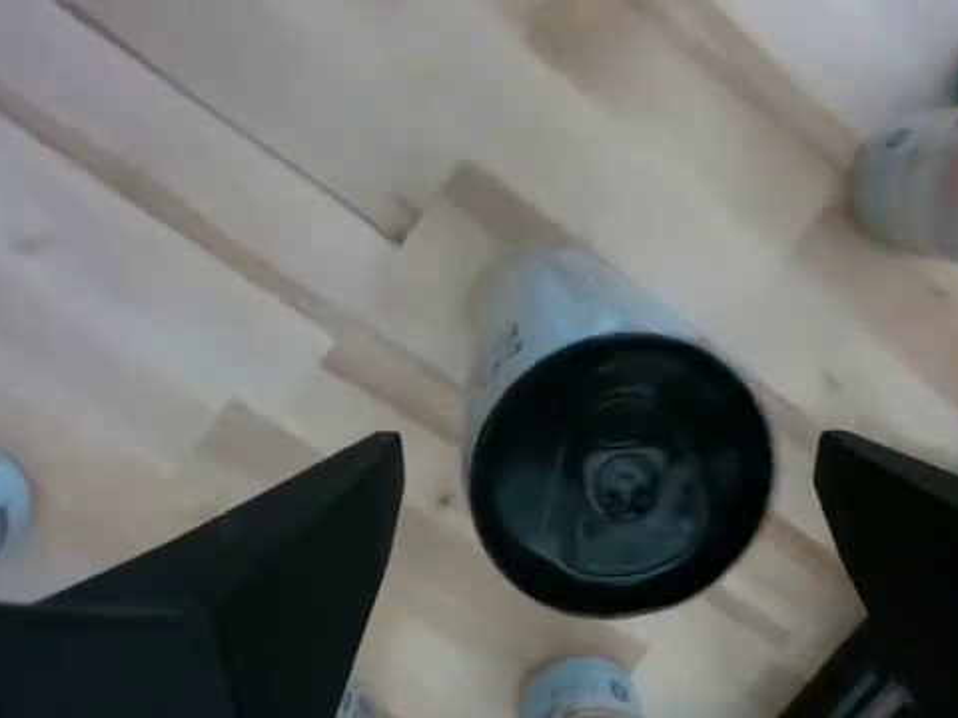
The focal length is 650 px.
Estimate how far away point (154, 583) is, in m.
0.060
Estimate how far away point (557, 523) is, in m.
0.117
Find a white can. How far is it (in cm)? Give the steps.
Location: (581, 689)
Opposite edges: (523, 688), (635, 688)
Size in the image = 635 - 523 = 112 px
Real size ≈ 5.1 cm
Distance from the camera = focal length × real size / size in the image = 650 × 5.1 / 112 = 29.6 cm
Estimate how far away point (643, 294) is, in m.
0.265
